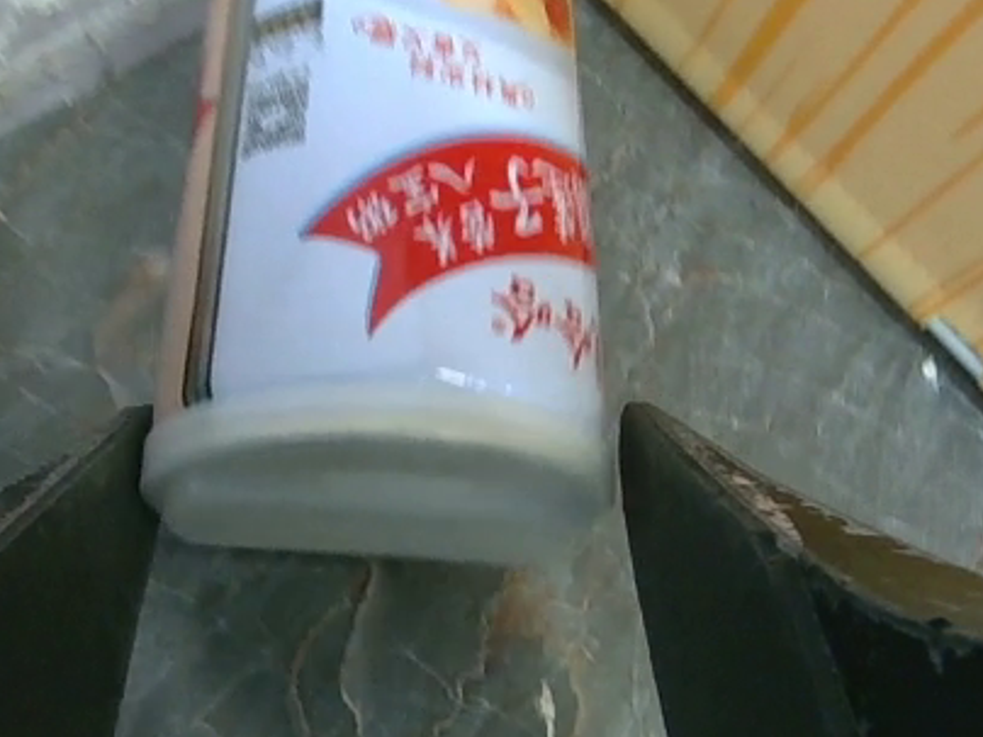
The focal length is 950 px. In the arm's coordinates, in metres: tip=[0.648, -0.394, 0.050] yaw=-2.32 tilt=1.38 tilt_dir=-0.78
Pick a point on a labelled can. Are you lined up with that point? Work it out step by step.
Labelled can: at (378, 366)
Going straight down, the gripper lands at: (386, 420)
Gap right in the picture: about -0.006 m
Gap up in the picture: about -0.008 m (measured parallel to the ground, though from here the point appears above the landing spot)
Picture right, in the arm's axes = (cos(yaw), sin(yaw)) = (cos(-2.32), sin(-2.32)) = (-0.681, -0.732)
Picture up, in the arm's axes = (-sin(yaw), cos(yaw)) = (0.732, -0.681)
Move = gap right * picture right + gap up * picture up = -0.006 * (-0.681, -0.732) + (-0.008) * (0.732, -0.681) = (-0.002, 0.010) m
Target = tip + move = (0.648, -0.394) + (-0.002, 0.010) = (0.646, -0.384) m
Distance to move = sqrt((-0.002)^2 + 0.010^2) = 0.010 m
Lined up (within 0.02 m)? 0.010 < 0.02, so yes
